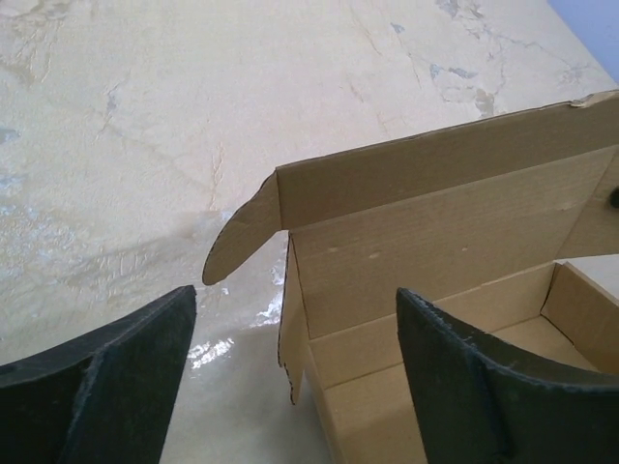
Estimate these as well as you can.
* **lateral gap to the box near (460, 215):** 8 centimeters right
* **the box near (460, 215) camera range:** 18 centimeters
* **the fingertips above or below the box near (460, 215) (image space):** below
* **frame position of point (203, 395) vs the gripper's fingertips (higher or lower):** lower
